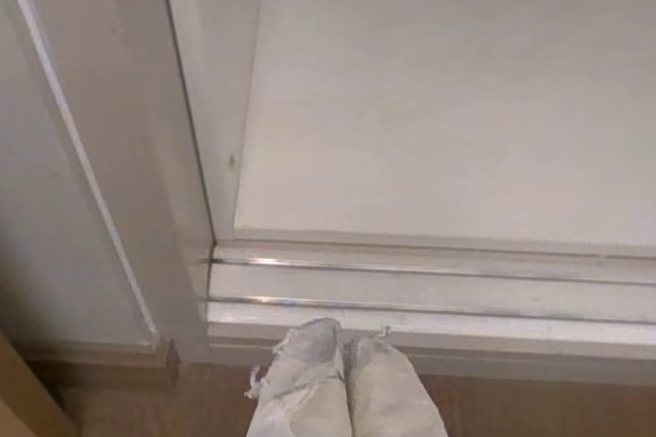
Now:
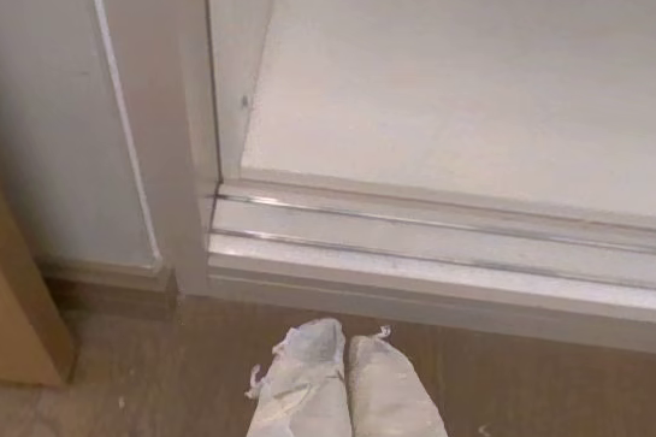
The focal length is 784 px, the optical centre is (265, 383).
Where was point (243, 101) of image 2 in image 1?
[231, 160]
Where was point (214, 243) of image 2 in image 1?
[212, 312]
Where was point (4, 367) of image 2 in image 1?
out of view
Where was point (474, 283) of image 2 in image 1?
[488, 334]
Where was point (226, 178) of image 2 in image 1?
[220, 240]
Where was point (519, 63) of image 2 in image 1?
[517, 89]
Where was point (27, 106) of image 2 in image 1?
[0, 209]
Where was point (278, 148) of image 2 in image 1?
[271, 206]
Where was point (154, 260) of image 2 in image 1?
[151, 336]
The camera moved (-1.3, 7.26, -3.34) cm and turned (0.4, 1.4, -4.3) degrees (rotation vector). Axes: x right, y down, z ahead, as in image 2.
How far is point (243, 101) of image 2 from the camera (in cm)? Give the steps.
Match in image 1: (231, 160)
Lens distortion: small
Without the rotation = (231, 160) rotated by (-0.4, -1.4, 4.3) degrees = (228, 163)
Parallax in y = 163 - 101 = 62 px
Pixels from centre = 163 - 383 = -220 px
Depth = (focal length · move down - pixels from centre · move ahead) / parallax = (784 · 7.26 - (-220) · (-3.34)) / 62 = (5691.84 - 734.8) / 62 = 4957.04 / 62 = 80.0 cm
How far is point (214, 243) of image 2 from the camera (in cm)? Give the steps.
Match in image 1: (212, 312)
Lens distortion: small
Without the rotation = (212, 312) rotated by (-0.4, -1.4, 4.3) degrees = (198, 313)
Parallax in y = 313 - 243 = 70 px
Pixels from centre = 313 - 383 = -70 px
Depth = (focal length · move down - pixels from centre · move ahead) / parallax = (784 · 7.26 - (-70) · (-3.34)) / 70 = (5691.84 - 233.8) / 70 = 5458.04 / 70 = 78.0 cm
